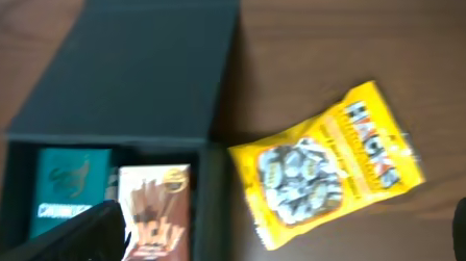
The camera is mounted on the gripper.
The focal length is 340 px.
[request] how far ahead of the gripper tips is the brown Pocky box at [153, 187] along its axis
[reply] 0.202 meters.
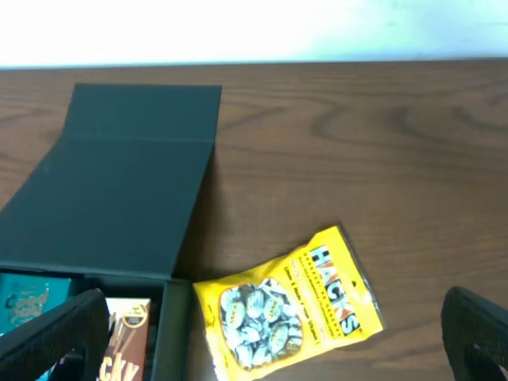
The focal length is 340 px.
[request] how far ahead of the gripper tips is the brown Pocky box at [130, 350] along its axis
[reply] 0.163 meters.
